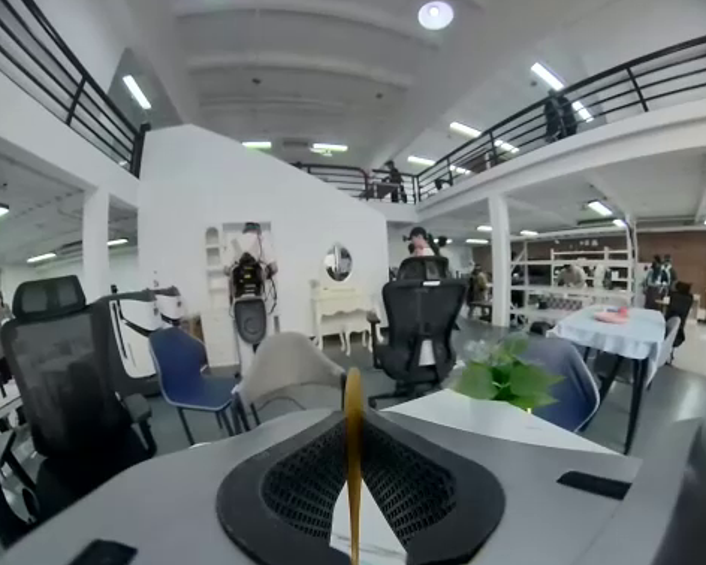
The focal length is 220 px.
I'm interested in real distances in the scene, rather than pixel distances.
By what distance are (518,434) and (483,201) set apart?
4564 mm

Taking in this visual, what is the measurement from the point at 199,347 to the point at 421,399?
1451 mm

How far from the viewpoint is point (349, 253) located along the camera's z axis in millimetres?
3569

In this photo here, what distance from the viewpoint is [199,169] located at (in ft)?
8.977

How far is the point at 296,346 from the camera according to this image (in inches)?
40.98

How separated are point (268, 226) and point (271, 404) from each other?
2351 mm

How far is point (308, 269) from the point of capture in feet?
10.773

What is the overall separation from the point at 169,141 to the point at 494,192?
529.7 cm

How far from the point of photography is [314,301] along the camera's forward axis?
10.160 feet

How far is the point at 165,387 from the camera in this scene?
94.3 centimetres

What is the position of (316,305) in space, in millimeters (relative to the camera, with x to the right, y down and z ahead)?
(-502, 316, 3049)

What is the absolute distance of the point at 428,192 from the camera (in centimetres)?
578.3

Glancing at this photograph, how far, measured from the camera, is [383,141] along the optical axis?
22.428 ft

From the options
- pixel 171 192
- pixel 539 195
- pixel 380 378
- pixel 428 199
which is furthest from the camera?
pixel 428 199

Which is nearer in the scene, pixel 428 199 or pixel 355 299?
pixel 355 299

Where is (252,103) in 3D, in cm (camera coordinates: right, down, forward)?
(-256.7, -471.4, 480.9)

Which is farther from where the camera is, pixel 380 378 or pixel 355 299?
pixel 355 299

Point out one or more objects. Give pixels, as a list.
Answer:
- thin gold handle [352, 483]
